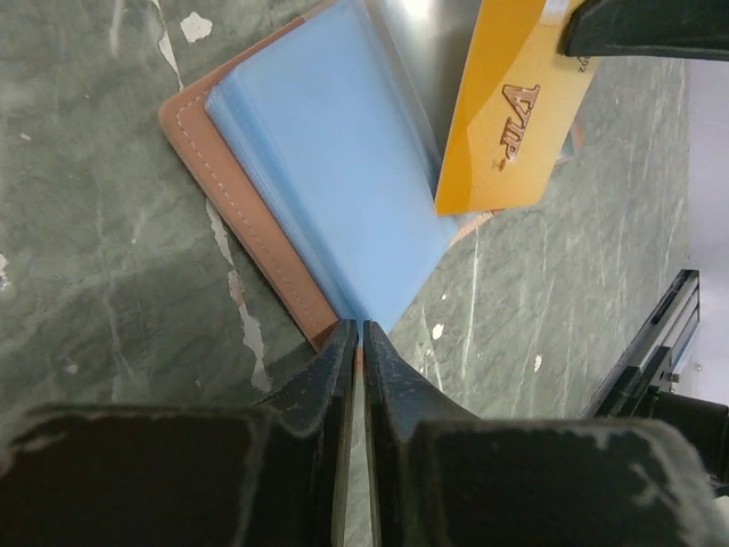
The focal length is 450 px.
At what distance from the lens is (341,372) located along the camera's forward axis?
0.333 ft

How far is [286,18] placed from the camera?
13.3 cm

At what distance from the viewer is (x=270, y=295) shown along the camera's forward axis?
0.135 m

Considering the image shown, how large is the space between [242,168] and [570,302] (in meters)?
0.252

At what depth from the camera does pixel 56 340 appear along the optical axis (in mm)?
98

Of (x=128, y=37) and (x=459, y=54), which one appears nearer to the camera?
(x=128, y=37)

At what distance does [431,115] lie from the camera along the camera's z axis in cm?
17.8

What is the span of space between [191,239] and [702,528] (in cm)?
11.4

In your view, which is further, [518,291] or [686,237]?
[686,237]

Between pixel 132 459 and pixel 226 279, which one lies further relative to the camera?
pixel 226 279

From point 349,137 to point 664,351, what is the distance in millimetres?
476

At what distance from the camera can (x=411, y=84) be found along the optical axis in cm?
16.1

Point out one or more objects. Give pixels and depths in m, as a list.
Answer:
- orange-gold card (507, 114): 0.159 m

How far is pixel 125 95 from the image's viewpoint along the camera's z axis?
104 mm

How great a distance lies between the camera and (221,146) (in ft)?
0.373

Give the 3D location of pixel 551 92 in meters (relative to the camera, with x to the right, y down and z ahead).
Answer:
(0.068, -0.066, 0.160)

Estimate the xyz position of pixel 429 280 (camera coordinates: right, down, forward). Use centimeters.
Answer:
(2.8, 0.2, 18.9)

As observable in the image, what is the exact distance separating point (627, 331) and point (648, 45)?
31.1cm
